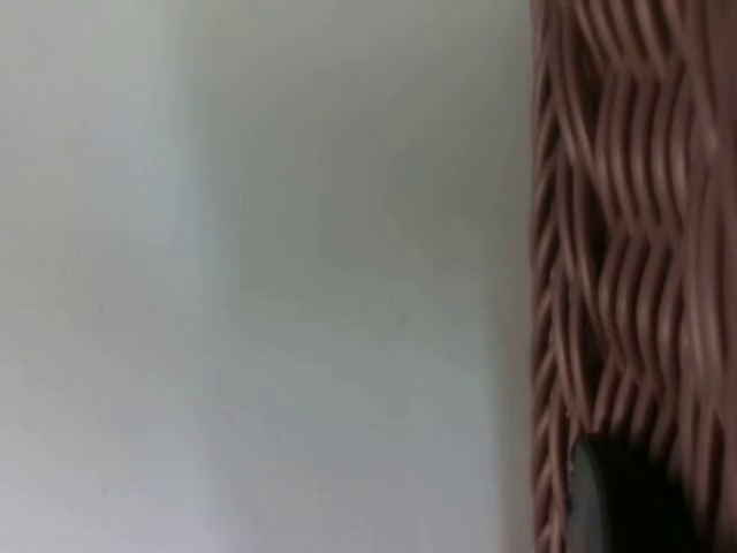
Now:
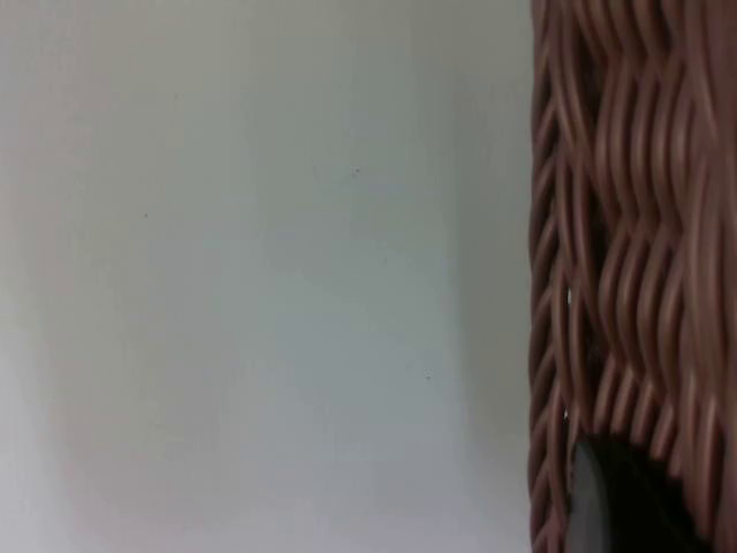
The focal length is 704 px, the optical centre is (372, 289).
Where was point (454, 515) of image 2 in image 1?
out of view
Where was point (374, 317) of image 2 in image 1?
[479, 513]
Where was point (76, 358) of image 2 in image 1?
out of view
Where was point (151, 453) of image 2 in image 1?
out of view
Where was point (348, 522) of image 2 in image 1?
out of view
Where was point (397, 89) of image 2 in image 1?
[435, 168]
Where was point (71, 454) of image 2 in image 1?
out of view
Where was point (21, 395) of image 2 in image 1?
out of view
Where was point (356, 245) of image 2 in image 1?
[426, 421]
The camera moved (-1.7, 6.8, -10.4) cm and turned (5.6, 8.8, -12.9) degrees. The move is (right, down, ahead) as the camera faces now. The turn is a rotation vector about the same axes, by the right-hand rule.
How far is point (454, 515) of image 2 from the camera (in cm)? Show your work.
Match in image 1: out of view, so can't triangulate
Depth by eye ≈ 31.3 cm
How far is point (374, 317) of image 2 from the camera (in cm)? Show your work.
Match in image 1: (479, 513)
Lens distortion: small
With the camera's turn undone = (479, 513) rotated by (-5.6, -8.8, 12.9) degrees = (311, 596)
Disparity in y = 596 - 317 = 279 px
Pixels from centre = 596 - 289 = 307 px
Depth = (focal length · move down - pixels from centre · move ahead) / disparity = (704 · 6.8 - 307 · (-10.4)) / 279 = (4787.2 - (-3192.8)) / 279 = 7980 / 279 = 28.6 cm
